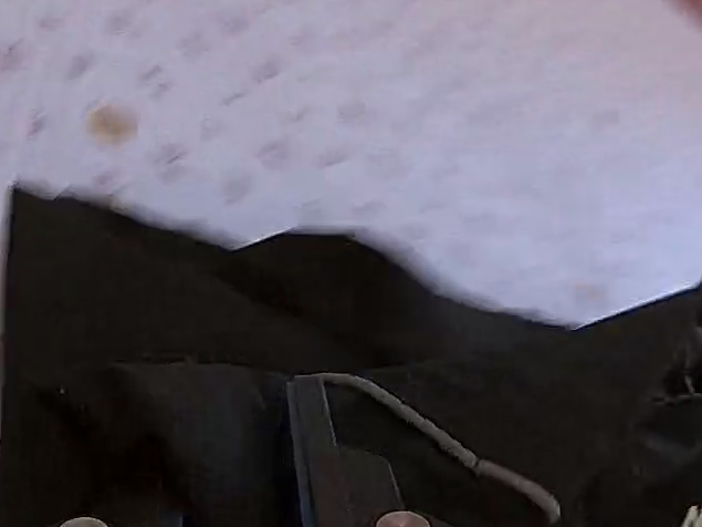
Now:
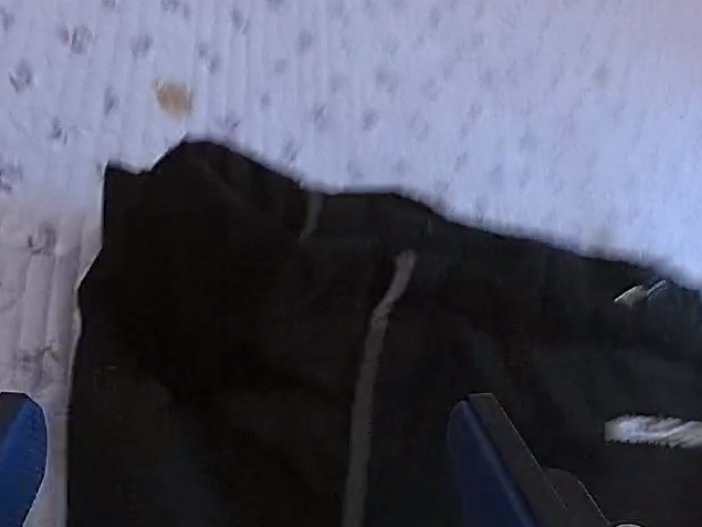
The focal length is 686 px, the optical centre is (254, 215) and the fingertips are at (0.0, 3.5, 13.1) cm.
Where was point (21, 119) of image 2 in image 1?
out of view
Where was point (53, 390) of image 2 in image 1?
out of view
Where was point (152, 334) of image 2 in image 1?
[45, 379]
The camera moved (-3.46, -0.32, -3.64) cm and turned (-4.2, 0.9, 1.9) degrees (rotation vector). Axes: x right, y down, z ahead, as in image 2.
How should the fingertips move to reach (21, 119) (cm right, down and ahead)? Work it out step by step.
Same point in image 1: out of view, so can't triangulate
Estimated depth ~ 30.6 cm
Right of the camera ~ -10.9 cm
Down from the camera ~ -4.5 cm
Offset = (right, down, depth) - fingertips = (-10.9, -4.5, 30.6) - (0.0, 3.5, 13.1) = (-10.9, -8.0, 17.5) cm
Would the fingertips close on that exact spot? no
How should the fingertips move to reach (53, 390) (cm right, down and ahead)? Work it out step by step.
Same point in image 1: out of view, so can't triangulate
Estimated depth ~ 26.6 cm
Right of the camera ~ -8.2 cm
Down from the camera ~ 7.2 cm
Offset = (right, down, depth) - fingertips = (-8.2, 7.2, 26.6) - (0.0, 3.5, 13.1) = (-8.2, 3.7, 13.5) cm
Would the fingertips close on that exact spot? no
